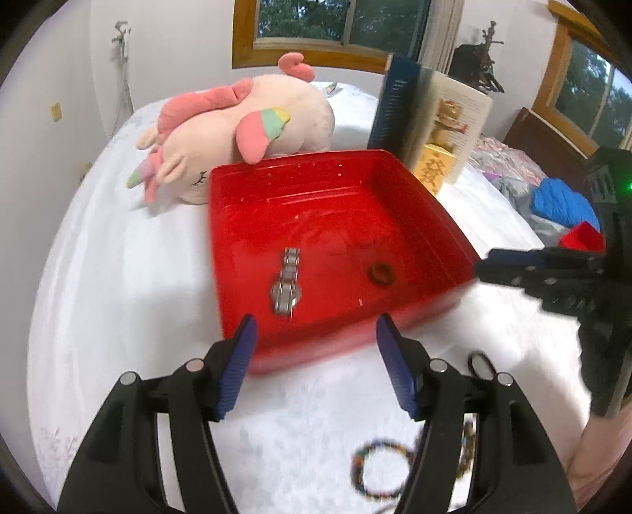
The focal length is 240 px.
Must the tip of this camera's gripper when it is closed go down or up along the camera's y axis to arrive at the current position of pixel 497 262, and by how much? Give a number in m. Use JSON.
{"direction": "up", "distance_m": 0.033}

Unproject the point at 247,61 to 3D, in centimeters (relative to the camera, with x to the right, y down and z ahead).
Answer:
(-45.9, -131.4, 115.6)

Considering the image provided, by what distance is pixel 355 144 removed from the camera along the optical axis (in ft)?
1.558

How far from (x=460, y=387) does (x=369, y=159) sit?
32.6cm

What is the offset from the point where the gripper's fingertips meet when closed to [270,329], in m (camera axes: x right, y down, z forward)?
(-0.044, 0.031, 0.091)

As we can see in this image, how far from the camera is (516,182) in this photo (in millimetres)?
666

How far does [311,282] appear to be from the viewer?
0.259 metres

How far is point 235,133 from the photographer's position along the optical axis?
251mm

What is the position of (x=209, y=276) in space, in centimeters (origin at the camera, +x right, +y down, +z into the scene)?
(-11.8, 1.8, 24.8)

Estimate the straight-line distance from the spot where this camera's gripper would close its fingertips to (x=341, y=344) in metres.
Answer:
0.061

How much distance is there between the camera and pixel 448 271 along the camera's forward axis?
261 millimetres

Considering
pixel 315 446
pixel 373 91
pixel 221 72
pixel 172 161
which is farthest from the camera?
pixel 373 91

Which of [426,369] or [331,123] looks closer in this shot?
[426,369]

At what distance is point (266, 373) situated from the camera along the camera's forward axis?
0.186m

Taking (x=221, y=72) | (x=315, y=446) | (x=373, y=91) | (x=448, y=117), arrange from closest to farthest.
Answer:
(x=315, y=446) < (x=448, y=117) < (x=221, y=72) < (x=373, y=91)

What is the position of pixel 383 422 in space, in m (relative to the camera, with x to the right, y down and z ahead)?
(0.059, 0.144, 0.175)

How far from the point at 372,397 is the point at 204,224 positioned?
28.0 centimetres

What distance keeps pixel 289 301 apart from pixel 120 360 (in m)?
0.199

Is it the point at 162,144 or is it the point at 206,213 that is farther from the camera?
the point at 206,213

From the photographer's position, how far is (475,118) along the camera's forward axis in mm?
305

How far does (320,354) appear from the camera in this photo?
0.606 ft

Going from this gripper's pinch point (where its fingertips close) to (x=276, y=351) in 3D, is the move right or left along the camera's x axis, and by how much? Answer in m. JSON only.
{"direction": "left", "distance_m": 0.026}

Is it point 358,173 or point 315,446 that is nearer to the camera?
point 315,446

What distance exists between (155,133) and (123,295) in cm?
21.0

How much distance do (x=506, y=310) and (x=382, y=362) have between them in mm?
204

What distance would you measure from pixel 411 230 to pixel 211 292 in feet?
0.851

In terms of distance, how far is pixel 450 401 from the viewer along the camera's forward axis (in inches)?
2.23
